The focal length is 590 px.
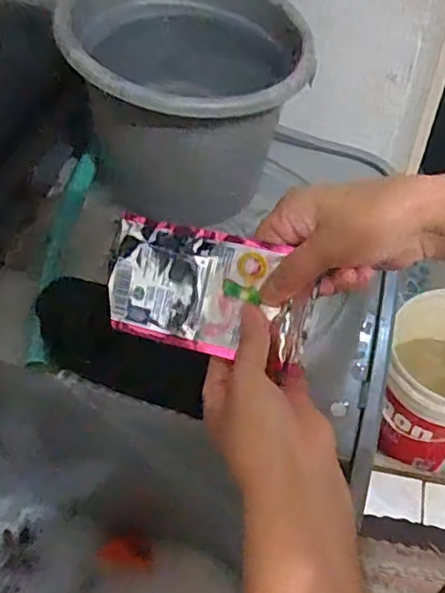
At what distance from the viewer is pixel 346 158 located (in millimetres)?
596

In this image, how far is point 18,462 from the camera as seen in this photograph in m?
0.60

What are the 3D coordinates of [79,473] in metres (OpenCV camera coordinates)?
(-0.150, 0.185, 0.611)

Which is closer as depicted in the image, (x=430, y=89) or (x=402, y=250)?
(x=402, y=250)

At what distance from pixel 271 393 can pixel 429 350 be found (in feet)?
3.74

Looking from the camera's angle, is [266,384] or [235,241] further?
[235,241]

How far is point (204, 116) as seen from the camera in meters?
0.41

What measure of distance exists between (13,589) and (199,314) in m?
0.45

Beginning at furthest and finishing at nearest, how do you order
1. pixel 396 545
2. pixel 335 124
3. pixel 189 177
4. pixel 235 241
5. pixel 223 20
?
pixel 396 545 > pixel 335 124 > pixel 189 177 > pixel 223 20 > pixel 235 241

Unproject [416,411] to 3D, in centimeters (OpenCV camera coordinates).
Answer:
(40.5, 23.9, 118.2)

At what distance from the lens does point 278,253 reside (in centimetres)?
35.8

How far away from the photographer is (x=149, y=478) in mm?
605

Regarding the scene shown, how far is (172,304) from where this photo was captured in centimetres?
37.3

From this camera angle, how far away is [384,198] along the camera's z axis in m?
0.32

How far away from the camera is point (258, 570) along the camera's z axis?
0.869ft

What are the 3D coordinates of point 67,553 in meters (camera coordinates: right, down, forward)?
(-0.177, 0.292, 0.650)

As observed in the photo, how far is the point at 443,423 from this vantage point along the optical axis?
115.1 centimetres

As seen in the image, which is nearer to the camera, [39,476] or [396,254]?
[396,254]

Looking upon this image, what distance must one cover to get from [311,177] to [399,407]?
2.478ft

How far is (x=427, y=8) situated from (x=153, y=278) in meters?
0.39

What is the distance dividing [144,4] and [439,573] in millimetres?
1127

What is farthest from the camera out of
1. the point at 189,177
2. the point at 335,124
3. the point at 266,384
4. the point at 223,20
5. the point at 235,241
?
the point at 335,124

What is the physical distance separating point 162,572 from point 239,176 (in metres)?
0.44
